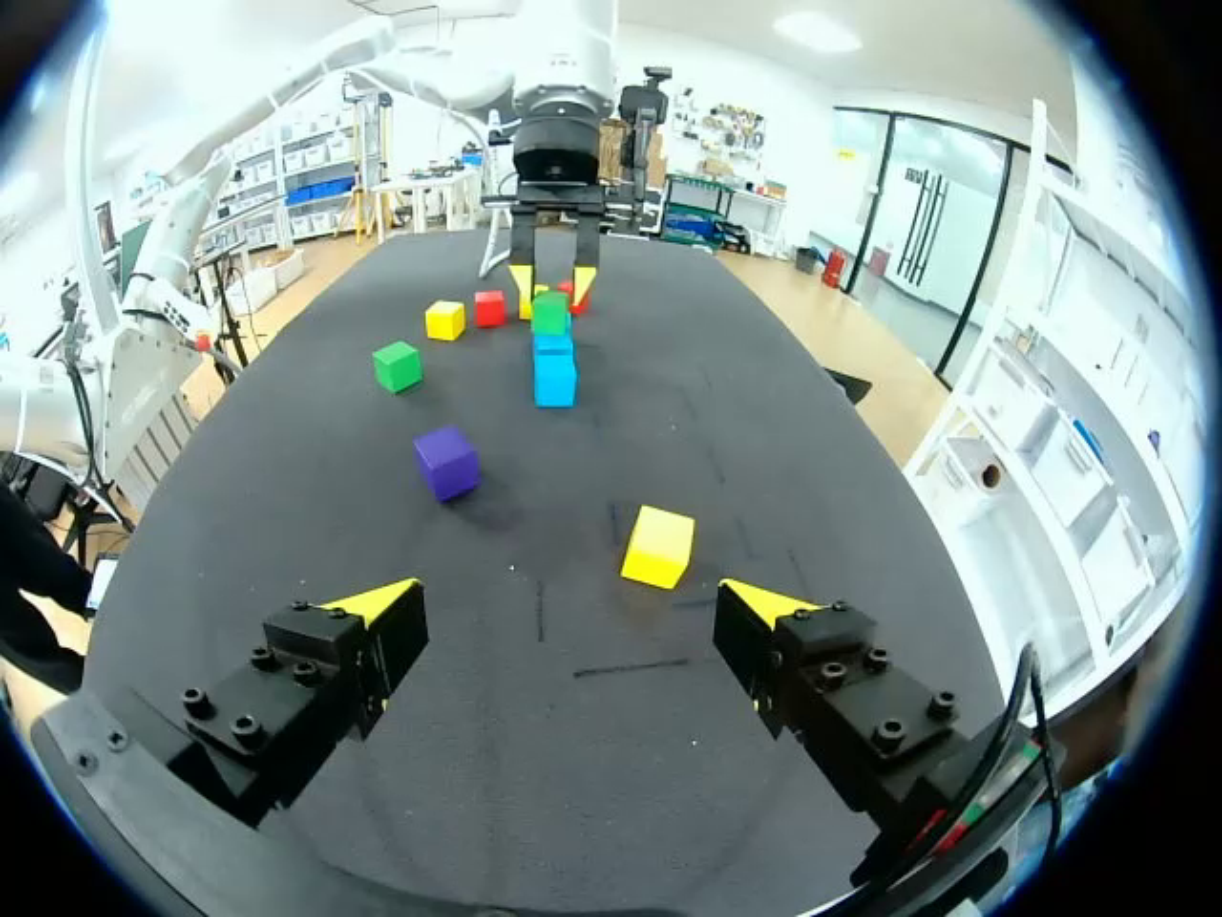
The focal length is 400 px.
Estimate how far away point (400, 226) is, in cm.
322.0
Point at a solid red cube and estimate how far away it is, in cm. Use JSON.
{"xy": [489, 304], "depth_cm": 39.6}
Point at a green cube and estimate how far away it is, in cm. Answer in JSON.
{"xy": [396, 363], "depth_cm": 29.7}
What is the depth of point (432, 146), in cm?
300.2
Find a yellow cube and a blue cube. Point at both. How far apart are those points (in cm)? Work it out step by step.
Yellow cube: at (659, 545), depth ≈ 19.4 cm
Blue cube: at (554, 367), depth ≈ 30.6 cm
Difference across the image ≈ 12.5 cm
Depth difference = 30.6 - 19.4 = 11.2 cm
Total distance = sqrt(difference across the image^2 + depth difference^2) = sqrt(12.5^2 + 11.2^2) = 16.8 cm
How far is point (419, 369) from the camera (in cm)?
32.1
